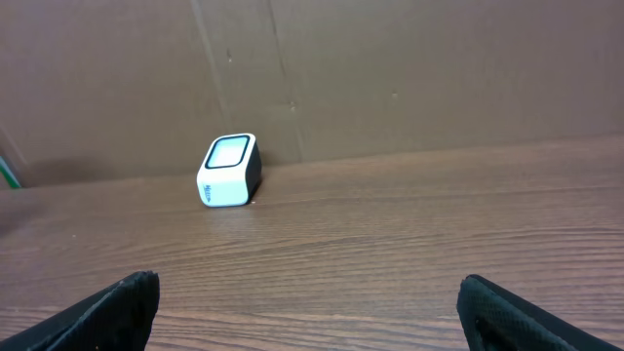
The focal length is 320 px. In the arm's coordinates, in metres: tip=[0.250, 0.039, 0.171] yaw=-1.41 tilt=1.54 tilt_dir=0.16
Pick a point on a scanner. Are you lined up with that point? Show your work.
Scanner: pixel (229, 173)
Going straight down, the gripper lands: below the picture
Error right in the picture ≈ -0.158 m
Error up in the picture ≈ 0.398 m
Picture right, in the arm's axes = (cos(yaw), sin(yaw)) = (cos(-1.41), sin(-1.41)) = (0.160, -0.987)
Picture up, in the arm's axes = (-sin(yaw), cos(yaw)) = (0.987, 0.160)
Move = error right × picture right + error up × picture up = -0.158 × (0.160, -0.987) + 0.398 × (0.987, 0.160) = (0.368, 0.220) m
New position = tip + move = (0.250, 0.039) + (0.368, 0.220) = (0.618, 0.259) m
Length of the move = √(0.368² + 0.220²) = 0.429 m
Lined up (within 0.02 m)? 0.429 ≥ 0.02, so no
